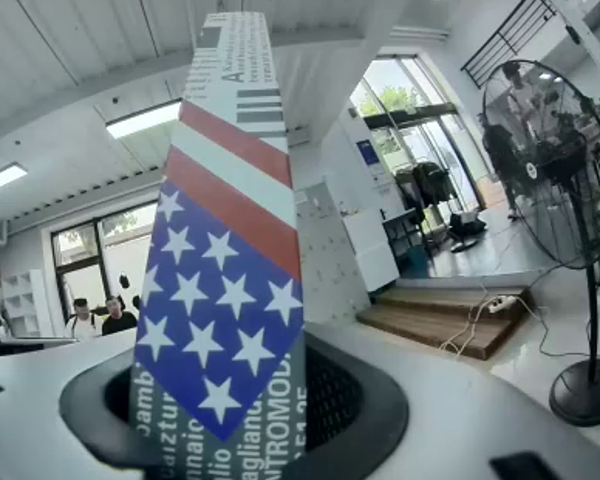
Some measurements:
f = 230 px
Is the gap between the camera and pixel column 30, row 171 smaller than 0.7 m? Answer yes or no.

no

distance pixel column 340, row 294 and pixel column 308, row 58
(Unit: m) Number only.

2.86

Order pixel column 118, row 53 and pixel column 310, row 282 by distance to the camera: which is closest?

pixel column 118, row 53

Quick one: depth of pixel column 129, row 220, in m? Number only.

3.18

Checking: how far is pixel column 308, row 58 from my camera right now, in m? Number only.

2.15

